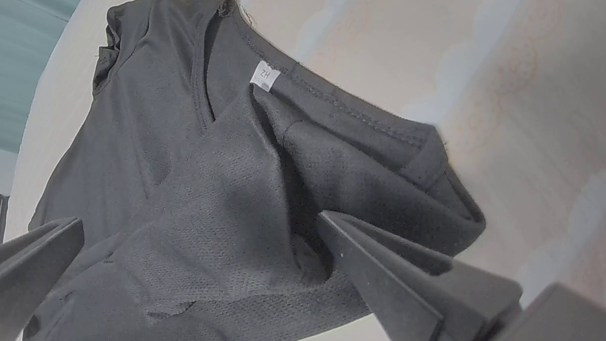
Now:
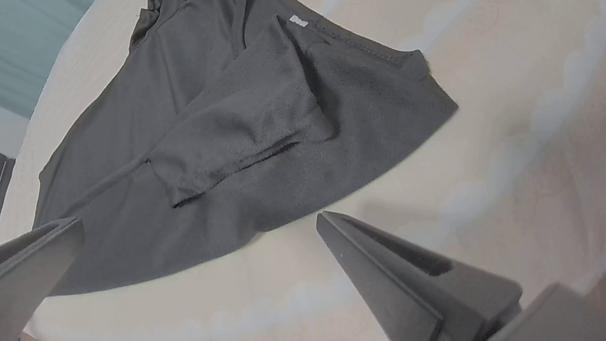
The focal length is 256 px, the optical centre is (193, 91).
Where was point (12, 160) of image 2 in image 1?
[6, 200]
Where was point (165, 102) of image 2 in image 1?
[130, 167]
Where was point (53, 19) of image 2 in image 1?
[27, 51]
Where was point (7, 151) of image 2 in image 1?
[1, 190]
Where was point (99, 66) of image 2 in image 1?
[70, 107]
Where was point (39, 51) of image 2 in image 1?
[19, 85]
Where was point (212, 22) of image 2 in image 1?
[170, 66]
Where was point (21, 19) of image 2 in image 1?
out of view
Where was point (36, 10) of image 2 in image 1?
[9, 44]
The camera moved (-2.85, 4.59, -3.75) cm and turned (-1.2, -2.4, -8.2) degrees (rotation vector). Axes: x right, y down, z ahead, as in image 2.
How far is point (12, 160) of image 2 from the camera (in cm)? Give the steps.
Match in image 1: (6, 200)
Lens distortion: too large to triangulate
Estimated depth: about 208.3 cm
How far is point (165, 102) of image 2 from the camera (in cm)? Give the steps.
Match in image 1: (130, 167)
Lens distortion: small
Corrected for the turn = (130, 167) rotated by (1.2, 2.4, 8.2) degrees = (132, 152)
Disparity in y = 152 - 102 = 50 px
Pixels from centre = 152 - 91 = 61 px
Depth = (focal length * move down - pixels from centre * move ahead) / disparity = (256 * 4.59 - 61 * (-3.75)) / 50 = (1175.04 - (-228.75)) / 50 = 1403.79 / 50 = 28.1 cm
